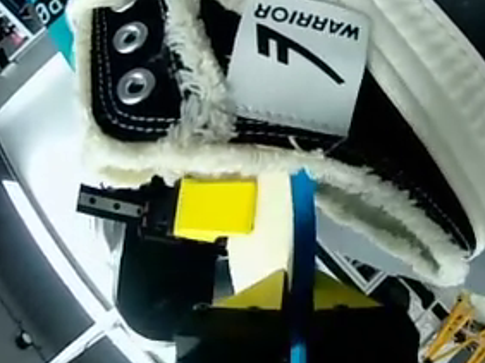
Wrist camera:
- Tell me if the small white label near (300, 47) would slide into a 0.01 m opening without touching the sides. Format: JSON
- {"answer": false}
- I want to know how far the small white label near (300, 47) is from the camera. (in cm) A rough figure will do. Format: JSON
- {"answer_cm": 10}
